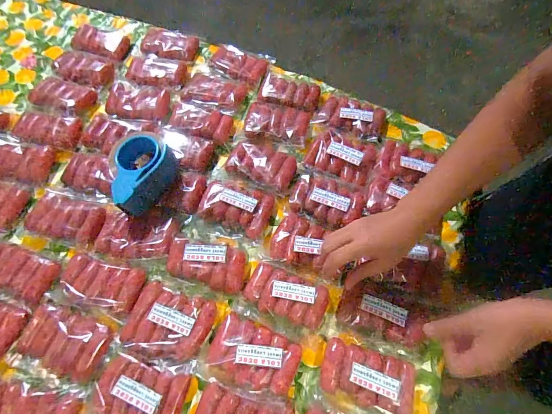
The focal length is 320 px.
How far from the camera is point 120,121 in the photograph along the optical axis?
2.159 ft

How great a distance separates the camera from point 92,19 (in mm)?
818

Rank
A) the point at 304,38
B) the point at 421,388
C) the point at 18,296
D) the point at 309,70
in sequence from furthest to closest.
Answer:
the point at 309,70 → the point at 304,38 → the point at 18,296 → the point at 421,388

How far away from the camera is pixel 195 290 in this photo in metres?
0.533

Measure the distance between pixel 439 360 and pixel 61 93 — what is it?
87.9cm

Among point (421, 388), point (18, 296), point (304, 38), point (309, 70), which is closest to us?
point (421, 388)

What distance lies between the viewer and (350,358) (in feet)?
1.543

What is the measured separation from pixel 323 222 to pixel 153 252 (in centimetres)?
30.2

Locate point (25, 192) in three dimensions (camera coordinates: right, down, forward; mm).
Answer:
(-479, -27, 613)

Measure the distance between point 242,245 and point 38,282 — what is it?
33.8 cm

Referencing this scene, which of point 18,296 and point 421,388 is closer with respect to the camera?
point 421,388

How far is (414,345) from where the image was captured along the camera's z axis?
48.4 centimetres

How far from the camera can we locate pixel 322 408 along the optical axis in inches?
17.72

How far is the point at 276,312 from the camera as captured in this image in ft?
1.653

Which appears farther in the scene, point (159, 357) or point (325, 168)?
point (325, 168)

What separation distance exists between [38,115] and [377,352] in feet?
2.603

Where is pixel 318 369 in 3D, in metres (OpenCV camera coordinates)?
(0.065, 0.248, 0.489)

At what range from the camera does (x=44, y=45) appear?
0.786 metres

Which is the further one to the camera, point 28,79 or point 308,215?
point 28,79

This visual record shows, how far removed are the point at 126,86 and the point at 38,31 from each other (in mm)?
345

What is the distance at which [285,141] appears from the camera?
65.4cm

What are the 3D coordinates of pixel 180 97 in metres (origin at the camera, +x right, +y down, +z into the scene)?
(-0.210, -0.240, 0.704)

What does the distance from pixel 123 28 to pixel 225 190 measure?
1.791 ft
